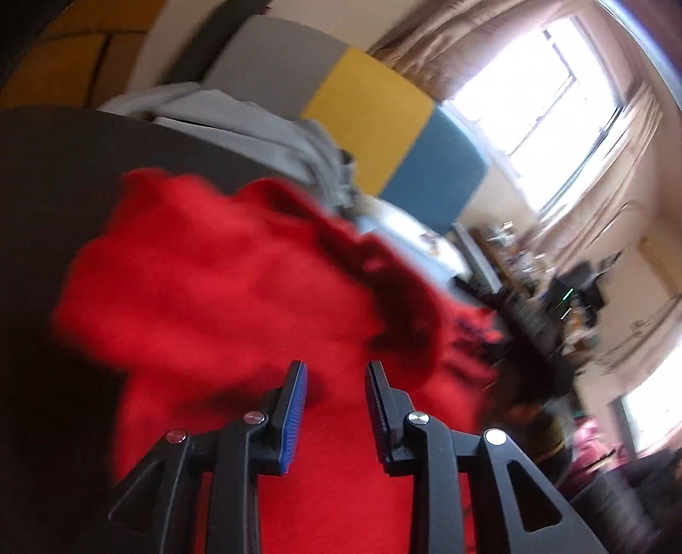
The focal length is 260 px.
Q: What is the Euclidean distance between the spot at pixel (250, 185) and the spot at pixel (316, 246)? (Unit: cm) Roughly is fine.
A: 9 cm
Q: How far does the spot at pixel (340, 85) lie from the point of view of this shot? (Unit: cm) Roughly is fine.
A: 64 cm
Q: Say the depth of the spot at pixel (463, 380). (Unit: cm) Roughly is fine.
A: 23 cm
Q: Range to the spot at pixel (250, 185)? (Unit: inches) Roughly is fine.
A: 9 in
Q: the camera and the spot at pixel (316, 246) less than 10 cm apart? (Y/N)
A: N
